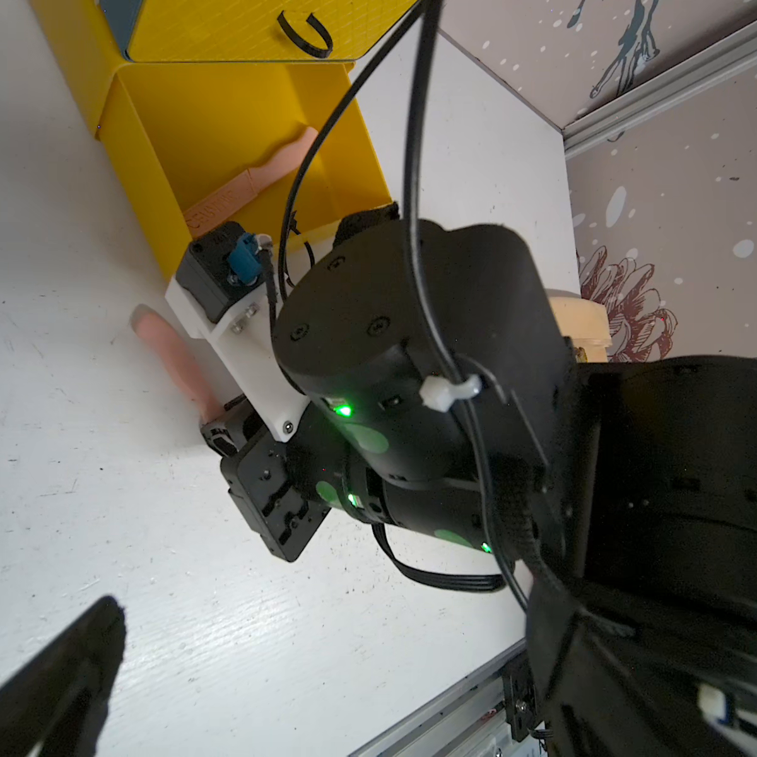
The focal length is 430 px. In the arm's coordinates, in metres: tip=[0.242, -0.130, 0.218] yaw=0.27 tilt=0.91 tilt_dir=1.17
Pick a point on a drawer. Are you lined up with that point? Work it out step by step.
Drawer: pixel (160, 29)
Spot straight below the gripper: (109, 518)
Gap right in the picture ≈ -0.023 m (measured parallel to the ground, though from here the point appears right of the landing spot)
Gap up in the picture ≈ 0.218 m
Picture right, in the arm's axes = (cos(yaw), sin(yaw)) = (cos(0.27), sin(0.27)) = (0.964, 0.267)
Picture up, in the arm's axes = (-sin(yaw), cos(yaw)) = (-0.267, 0.964)
Move = gap right · picture right + gap up · picture up = -0.023 · (0.964, 0.267) + 0.218 · (-0.267, 0.964) = (-0.080, 0.204) m
New position = tip + move = (0.242, -0.130) + (-0.080, 0.204) = (0.162, 0.074) m
Length of the move = √((-0.080)² + 0.204²) = 0.219 m
Lined up (within 0.02 m)? 0.219 ≥ 0.02, so no
